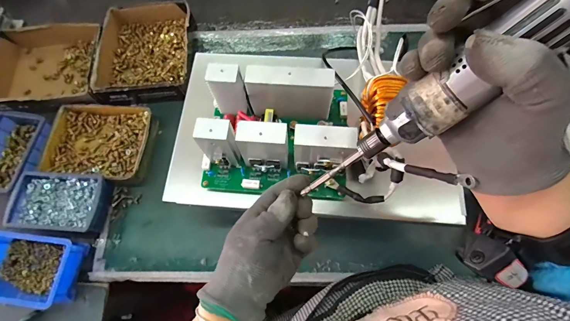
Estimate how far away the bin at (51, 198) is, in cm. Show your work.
Opposite edges: (9, 198), (108, 204)
Real size ≈ 16.9 cm
Size in pixels = √((108 - 9)² + (204 - 198)²) = 99 px
Focal length ≈ 310 px
Distance from the camera = focal length · real size / size in pixels = 310 · 16.9 / 99 = 52.9 cm
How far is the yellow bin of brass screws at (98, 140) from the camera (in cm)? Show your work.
Opposite edges: (45, 146), (153, 146)
Real size ≈ 20.0 cm
Size in pixels = 153 - 45 = 108 px
Distance from the camera = focal length · real size / size in pixels = 310 · 20.0 / 108 = 57.4 cm
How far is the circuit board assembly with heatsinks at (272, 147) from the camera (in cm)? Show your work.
Opposite edges: (196, 119), (338, 119)
Real size ≈ 17.9 cm
Size in pixels = 338 - 196 = 142 px
Distance from the camera = focal length · real size / size in pixels = 310 · 17.9 / 142 = 39.1 cm
